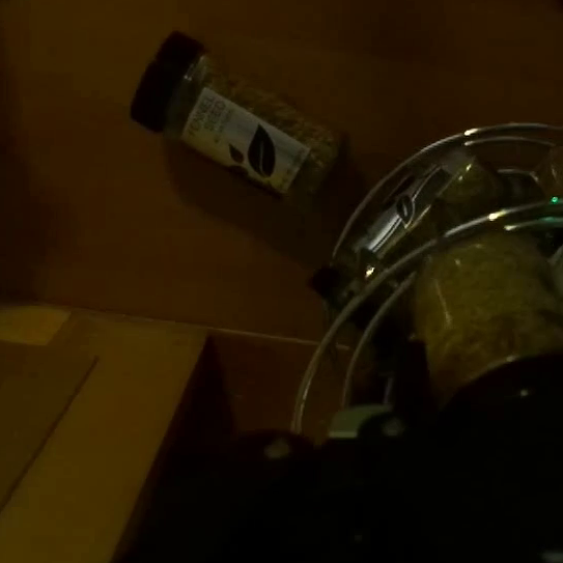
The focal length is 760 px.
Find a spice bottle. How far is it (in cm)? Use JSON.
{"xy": [196, 104], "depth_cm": 32.7}
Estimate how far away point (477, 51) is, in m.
0.360
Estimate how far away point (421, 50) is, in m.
0.360
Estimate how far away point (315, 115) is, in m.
0.372
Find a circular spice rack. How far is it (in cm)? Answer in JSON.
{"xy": [509, 145], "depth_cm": 36.8}
